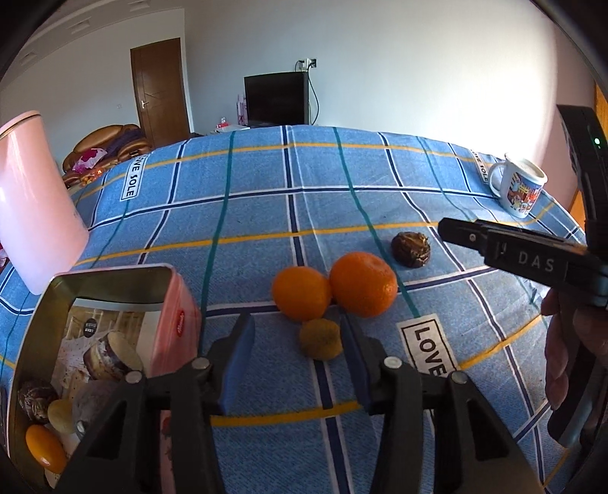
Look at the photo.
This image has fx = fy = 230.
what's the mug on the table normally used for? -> drinking hot drinks
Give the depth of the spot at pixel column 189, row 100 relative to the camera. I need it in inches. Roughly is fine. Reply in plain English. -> The spot at pixel column 189, row 100 sits 120 in from the camera.
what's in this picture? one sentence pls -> A gripper's view of a table with a blue plaid cloth, holding some round orange and brown items, an open pink tin and a mug, with a hand holding a black device on the right.
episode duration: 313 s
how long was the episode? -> The episode lasted 313 s.
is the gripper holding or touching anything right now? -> nothing clearly held, jaws are open
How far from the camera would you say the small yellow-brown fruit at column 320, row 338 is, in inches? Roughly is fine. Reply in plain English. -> The depth at the small yellow-brown fruit at column 320, row 338 is 5 in.
